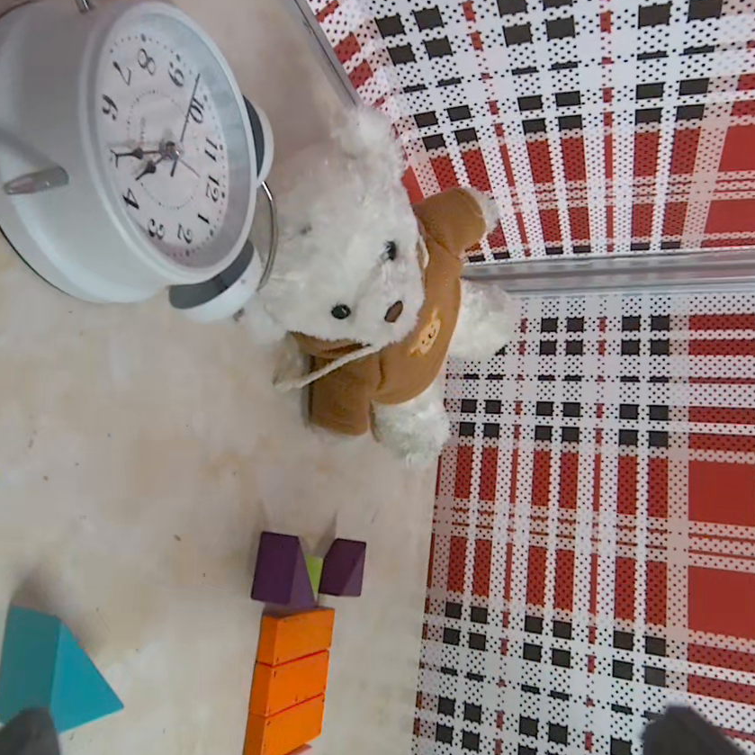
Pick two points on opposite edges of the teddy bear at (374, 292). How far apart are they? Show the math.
Physical span ≈ 17.1 cm
Edge pixels: (307, 403), (432, 197)
Apparent span = √((432 − 307)² + (403 − 197)²) = 241 px
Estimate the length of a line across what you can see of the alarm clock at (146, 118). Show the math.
Physical span ≈ 11.6 cm
Edge pixels: (46, 280), (202, 29)
Apparent span = √((202 − 46)² + (280 − 29)²) = 296 px
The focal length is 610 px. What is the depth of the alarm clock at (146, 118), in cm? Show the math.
Distance from the camera = focal length × physical span ÷ apparent span = 610 × 11.6 ÷ 296 = 23.9 cm
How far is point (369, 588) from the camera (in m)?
0.581
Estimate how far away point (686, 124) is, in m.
0.553
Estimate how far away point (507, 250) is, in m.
0.810
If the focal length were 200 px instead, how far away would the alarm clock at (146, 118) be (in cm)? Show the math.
Distance from the camera = focal length × physical span ÷ apparent span = 200 × 11.6 ÷ 296 = 7.8 cm
